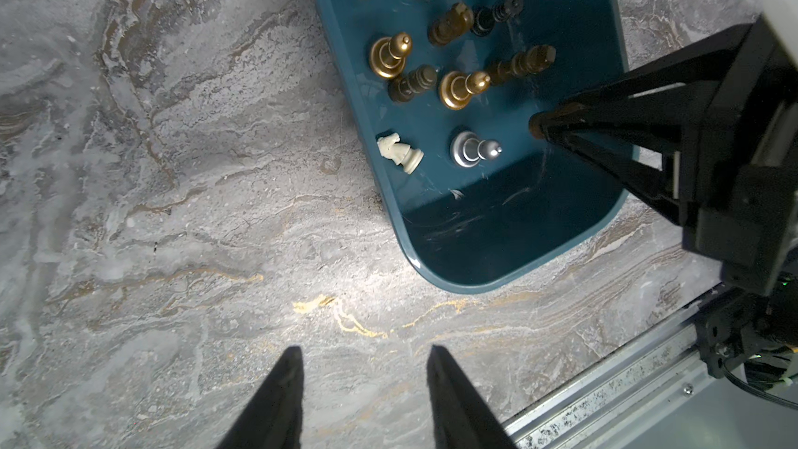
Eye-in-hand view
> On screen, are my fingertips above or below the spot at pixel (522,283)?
In the picture, the fingertips are below the spot at pixel (522,283).
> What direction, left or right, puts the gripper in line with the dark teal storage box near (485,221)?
For the dark teal storage box near (485,221), it's right.
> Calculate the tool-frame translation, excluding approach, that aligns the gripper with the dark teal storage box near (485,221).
To center the dark teal storage box near (485,221) on the tool axis, the gripper moves 8.7 centimeters right and 3.7 centimeters down.
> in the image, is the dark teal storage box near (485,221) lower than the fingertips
No.
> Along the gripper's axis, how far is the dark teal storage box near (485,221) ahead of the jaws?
13.4 centimeters forward.
